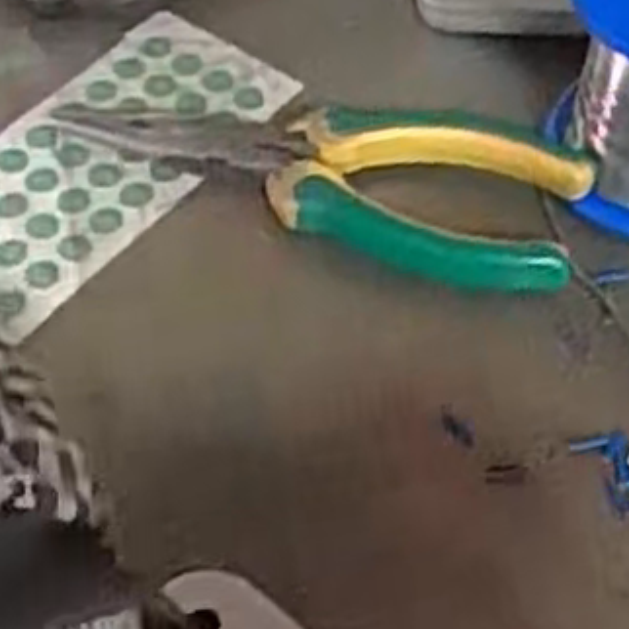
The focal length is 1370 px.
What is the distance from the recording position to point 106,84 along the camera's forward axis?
1.387 feet

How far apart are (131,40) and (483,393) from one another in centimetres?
16.8

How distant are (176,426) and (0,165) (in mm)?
114

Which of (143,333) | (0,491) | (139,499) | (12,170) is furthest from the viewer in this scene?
(12,170)

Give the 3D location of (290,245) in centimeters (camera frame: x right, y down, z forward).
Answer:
(-0.7, -1.9, 38.0)

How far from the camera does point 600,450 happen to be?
0.342 metres

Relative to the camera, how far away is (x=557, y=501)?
335 mm

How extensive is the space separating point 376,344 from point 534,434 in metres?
0.047

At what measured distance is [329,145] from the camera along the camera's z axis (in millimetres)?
387

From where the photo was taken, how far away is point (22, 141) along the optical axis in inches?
16.08

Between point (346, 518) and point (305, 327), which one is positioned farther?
point (305, 327)

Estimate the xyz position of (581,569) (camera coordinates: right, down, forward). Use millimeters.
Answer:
(63, 60, 325)

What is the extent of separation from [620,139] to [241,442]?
0.135 metres

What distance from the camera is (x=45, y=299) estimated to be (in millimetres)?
372

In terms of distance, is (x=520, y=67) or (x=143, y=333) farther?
(x=520, y=67)

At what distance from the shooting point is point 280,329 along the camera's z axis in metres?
0.360

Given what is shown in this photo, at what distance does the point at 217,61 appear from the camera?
1.405 ft

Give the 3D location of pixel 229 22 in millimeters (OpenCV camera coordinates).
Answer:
(-28, -97, 454)

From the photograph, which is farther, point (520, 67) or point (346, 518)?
point (520, 67)

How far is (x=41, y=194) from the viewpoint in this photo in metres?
0.397

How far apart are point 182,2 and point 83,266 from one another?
0.118m

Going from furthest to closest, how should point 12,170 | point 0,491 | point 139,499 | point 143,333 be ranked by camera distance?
point 12,170 > point 143,333 > point 139,499 > point 0,491
